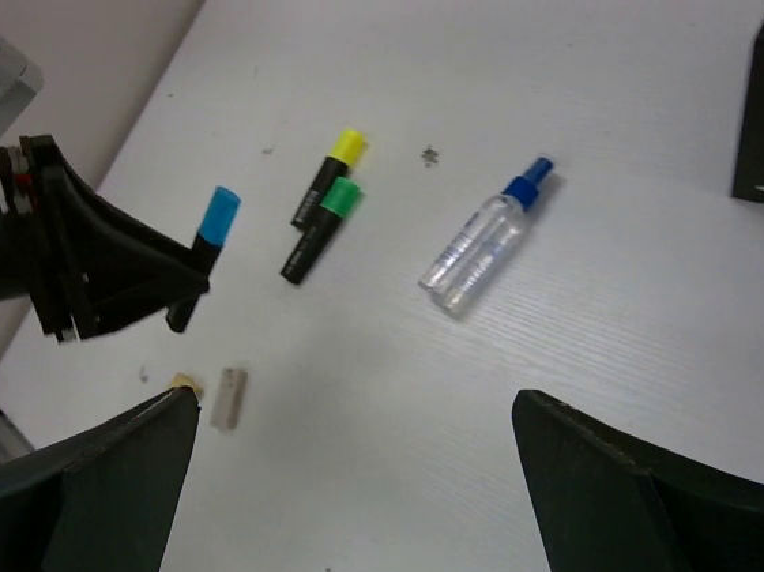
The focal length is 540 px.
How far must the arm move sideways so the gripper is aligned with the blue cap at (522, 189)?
12.0 cm to the right
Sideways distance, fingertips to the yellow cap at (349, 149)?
0.5 cm to the left
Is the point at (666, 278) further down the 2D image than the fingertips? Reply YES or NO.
NO
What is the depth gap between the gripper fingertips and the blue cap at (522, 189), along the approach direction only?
24.2 cm
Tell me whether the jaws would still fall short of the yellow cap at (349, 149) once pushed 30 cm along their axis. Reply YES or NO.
YES
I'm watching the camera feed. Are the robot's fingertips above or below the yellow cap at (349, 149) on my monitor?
below
